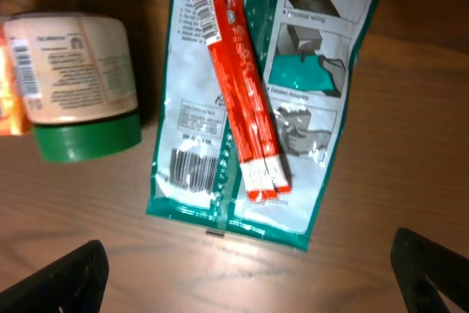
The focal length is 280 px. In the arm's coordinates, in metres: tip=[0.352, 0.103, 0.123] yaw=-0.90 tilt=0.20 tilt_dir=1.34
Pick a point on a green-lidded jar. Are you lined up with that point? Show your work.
Green-lidded jar: at (69, 47)
Spot straight below the gripper: (261, 162)
Offset right in the image: about -0.105 m
Offset up in the image: about 0.074 m
Image right, in the arm's axes = (cos(yaw), sin(yaw)) = (cos(-0.90), sin(-0.90)) = (0.622, -0.783)
Image up, in the arm's axes = (-sin(yaw), cos(yaw)) = (0.783, 0.622)
Move = offset right * image right + offset up * image up = -0.105 * (0.622, -0.783) + 0.074 * (0.783, 0.622) = (-0.007, 0.128) m
New position = tip + move = (0.352, 0.103) + (-0.007, 0.128) = (0.345, 0.231) m
Distance to move = sqrt((-0.007)^2 + 0.128^2) = 0.128 m
Lined up (within 0.02 m)? 0.128 >= 0.02, so no
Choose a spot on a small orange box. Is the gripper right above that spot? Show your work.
Small orange box: at (9, 123)
Spot straight below the gripper: (261, 162)
Offset right in the image: about -0.166 m
Offset up in the image: about 0.029 m
Image right, in the arm's axes = (cos(yaw), sin(yaw)) = (cos(-0.90), sin(-0.90)) = (0.622, -0.783)
Image up, in the arm's axes = (-sin(yaw), cos(yaw)) = (0.783, 0.622)
Move = offset right * image right + offset up * image up = -0.166 * (0.622, -0.783) + 0.029 * (0.783, 0.622) = (-0.081, 0.148) m
New position = tip + move = (0.352, 0.103) + (-0.081, 0.148) = (0.271, 0.251) m
Distance to move = sqrt((-0.081)^2 + 0.148^2) = 0.169 m
Lined up (within 0.02 m)? 0.169 >= 0.02, so no
